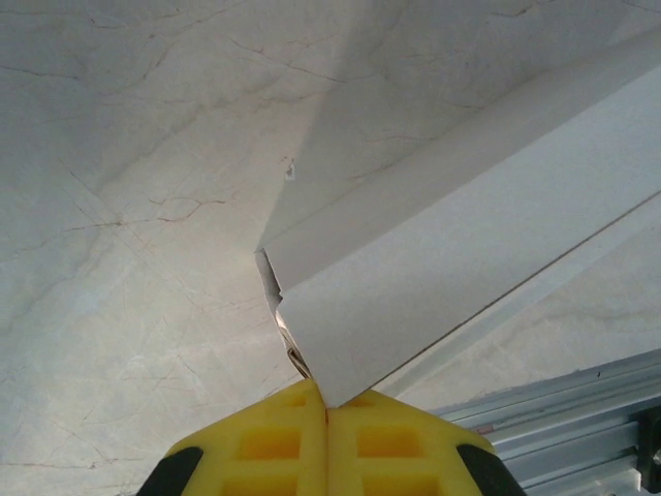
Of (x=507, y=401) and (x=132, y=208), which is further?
(x=507, y=401)

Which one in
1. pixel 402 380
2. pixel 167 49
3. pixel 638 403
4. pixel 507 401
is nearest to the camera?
pixel 402 380

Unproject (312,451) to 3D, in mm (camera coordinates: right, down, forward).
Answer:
(-2, 31, 63)

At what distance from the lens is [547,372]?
11.06 inches

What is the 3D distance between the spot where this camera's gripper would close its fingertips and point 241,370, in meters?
0.146

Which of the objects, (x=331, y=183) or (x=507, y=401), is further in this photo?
(x=507, y=401)

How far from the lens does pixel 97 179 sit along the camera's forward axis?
19.2 cm

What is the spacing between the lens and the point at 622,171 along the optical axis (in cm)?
10.0

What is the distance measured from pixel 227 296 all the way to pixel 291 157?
81mm

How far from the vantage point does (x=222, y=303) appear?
0.217 meters

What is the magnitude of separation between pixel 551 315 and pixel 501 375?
53mm

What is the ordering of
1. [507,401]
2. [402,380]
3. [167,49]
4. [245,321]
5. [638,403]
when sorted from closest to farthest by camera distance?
[402,380] < [167,49] < [245,321] < [507,401] < [638,403]

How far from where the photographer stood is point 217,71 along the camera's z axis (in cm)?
19.5

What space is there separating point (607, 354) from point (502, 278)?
266 millimetres

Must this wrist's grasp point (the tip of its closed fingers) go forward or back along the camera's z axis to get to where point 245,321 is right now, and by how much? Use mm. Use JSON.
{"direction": "forward", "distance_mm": 129}

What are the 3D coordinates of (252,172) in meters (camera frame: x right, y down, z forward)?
(-0.037, -0.040, 0.208)

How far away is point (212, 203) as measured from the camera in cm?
20.6

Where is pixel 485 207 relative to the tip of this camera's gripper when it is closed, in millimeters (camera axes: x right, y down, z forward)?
(37, -45, 3)

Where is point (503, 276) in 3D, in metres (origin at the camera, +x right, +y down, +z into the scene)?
(0.042, 0.006, 0.094)

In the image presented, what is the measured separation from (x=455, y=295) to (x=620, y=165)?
0.054 metres

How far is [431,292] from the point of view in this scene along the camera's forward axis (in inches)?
3.59

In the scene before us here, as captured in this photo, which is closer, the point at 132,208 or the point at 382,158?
the point at 132,208

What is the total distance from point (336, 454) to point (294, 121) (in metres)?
0.176

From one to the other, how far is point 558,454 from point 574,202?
0.914 ft

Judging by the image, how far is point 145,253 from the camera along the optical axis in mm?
203

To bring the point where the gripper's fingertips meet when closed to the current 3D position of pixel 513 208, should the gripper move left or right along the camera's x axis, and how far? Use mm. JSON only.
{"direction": "right", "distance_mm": 44}

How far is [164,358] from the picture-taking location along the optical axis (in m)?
0.215
